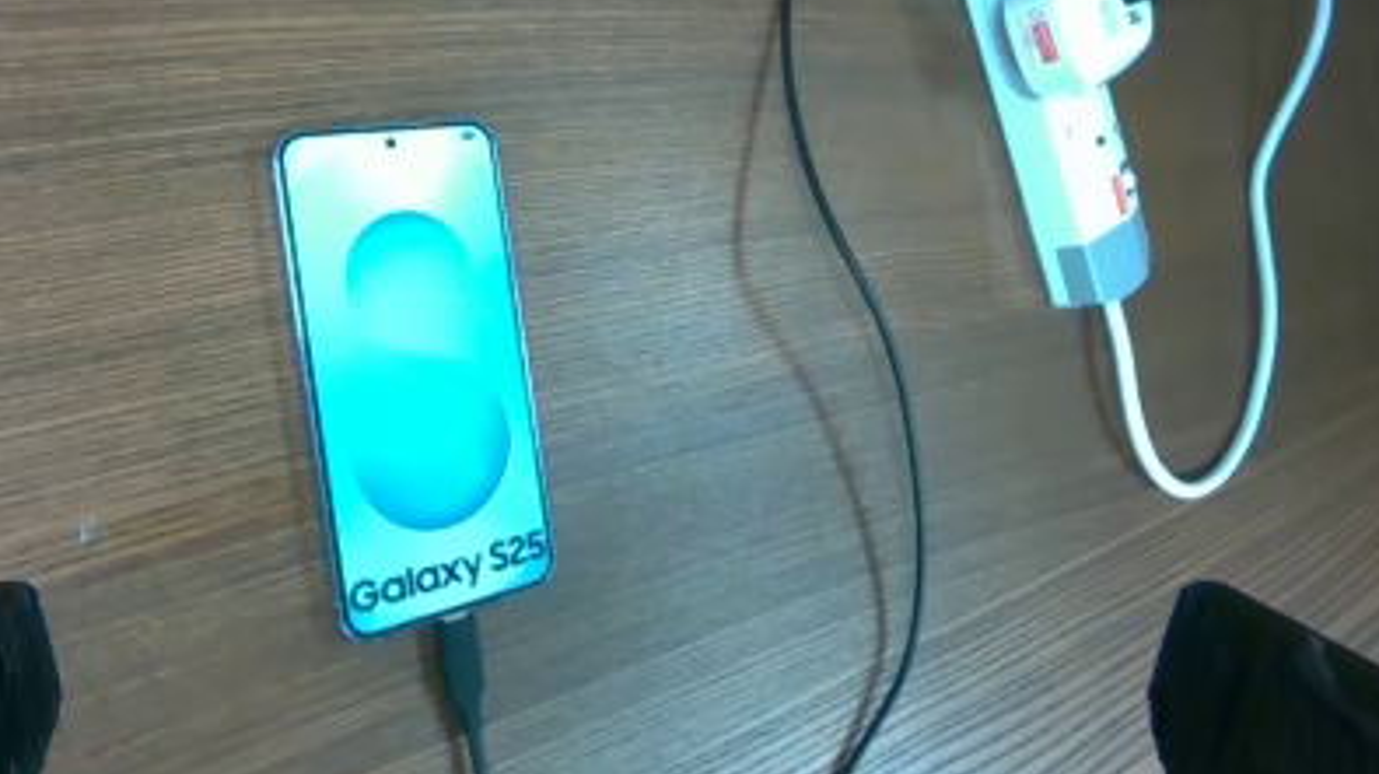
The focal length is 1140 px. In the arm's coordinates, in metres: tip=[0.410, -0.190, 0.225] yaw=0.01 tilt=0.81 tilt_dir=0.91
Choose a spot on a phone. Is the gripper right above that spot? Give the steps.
Phone: at (390, 190)
Spot straight below the gripper: (101, 478)
Offset right in the picture: about 0.072 m
Offset up in the picture: about 0.083 m
Picture right, in the arm's axes = (cos(yaw), sin(yaw)) = (cos(0.01), sin(0.01)) = (1.000, 0.010)
Picture up, in the arm's axes = (-sin(yaw), cos(yaw)) = (-0.010, 1.000)
Move = offset right * picture right + offset up * picture up = 0.072 * (1.000, 0.010) + 0.083 * (-0.010, 1.000) = (0.071, 0.084) m
Goal = tip + move = (0.410, -0.190) + (0.071, 0.084) = (0.481, -0.106) m
Distance to move = sqrt(0.071^2 + 0.084^2) = 0.110 m
Lined up (within 0.02 m)? 0.110 >= 0.02, so no
